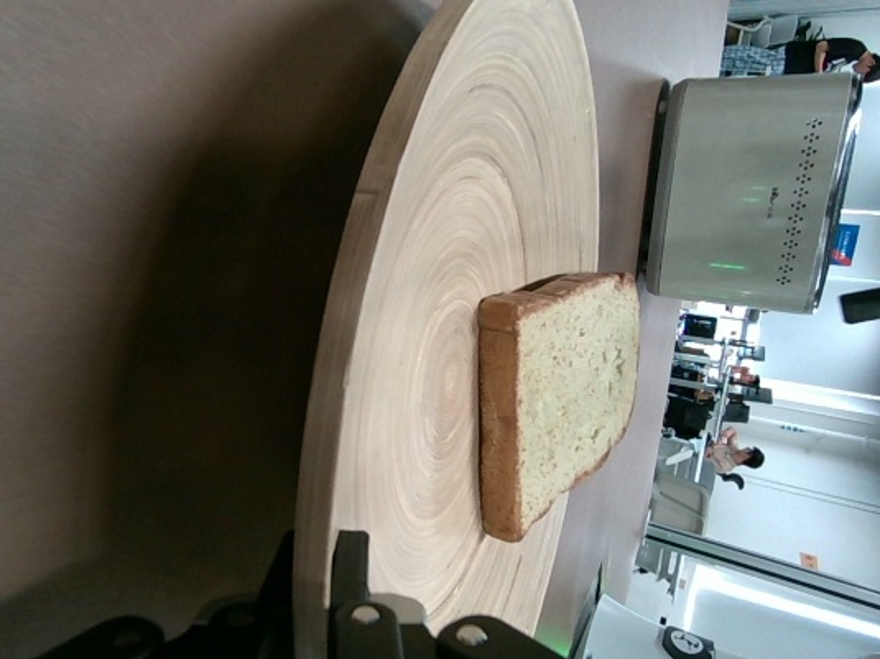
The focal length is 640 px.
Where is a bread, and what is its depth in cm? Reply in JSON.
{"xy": [561, 336], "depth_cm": 29.7}
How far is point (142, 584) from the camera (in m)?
0.154
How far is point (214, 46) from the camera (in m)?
0.148
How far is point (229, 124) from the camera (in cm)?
15.5
